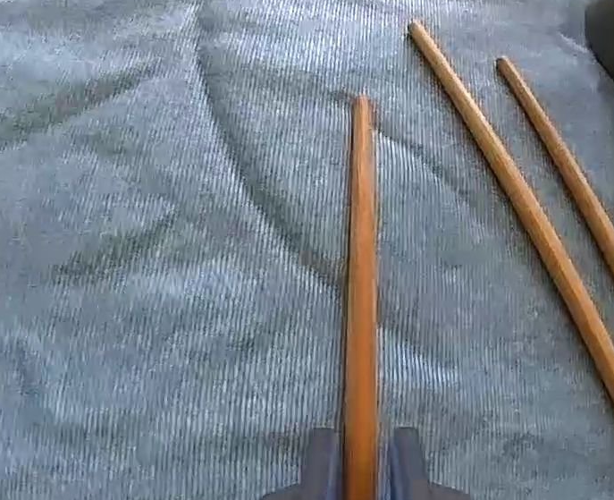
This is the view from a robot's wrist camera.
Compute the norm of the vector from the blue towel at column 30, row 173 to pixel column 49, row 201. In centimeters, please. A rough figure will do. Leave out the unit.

1

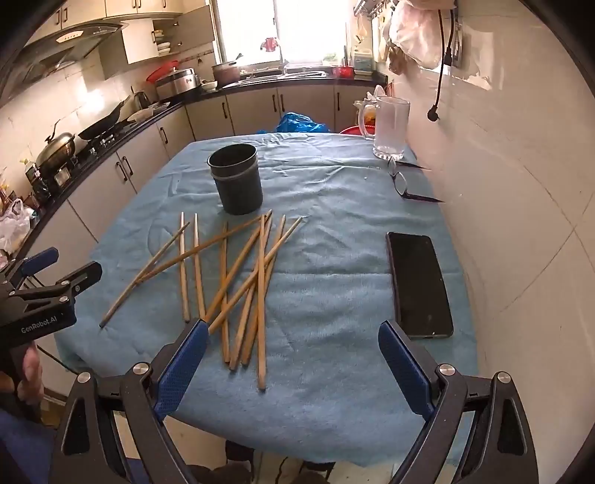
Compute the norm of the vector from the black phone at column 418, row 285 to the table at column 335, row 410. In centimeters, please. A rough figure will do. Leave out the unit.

18

